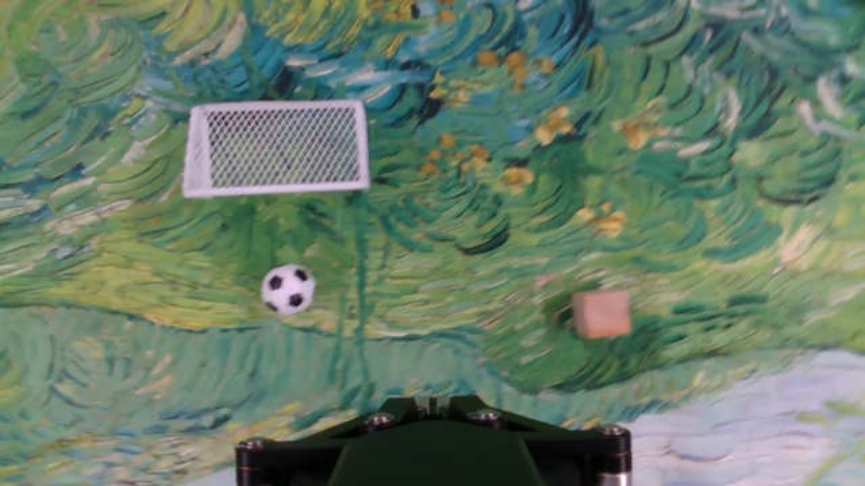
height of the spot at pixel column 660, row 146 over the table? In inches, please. 0.0
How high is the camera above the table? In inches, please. 17.7
